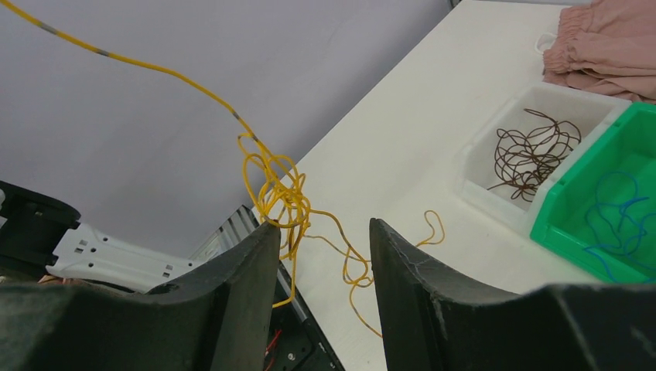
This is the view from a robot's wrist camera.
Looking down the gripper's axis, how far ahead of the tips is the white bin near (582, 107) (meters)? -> 0.26 m
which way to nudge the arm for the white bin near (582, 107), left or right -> right
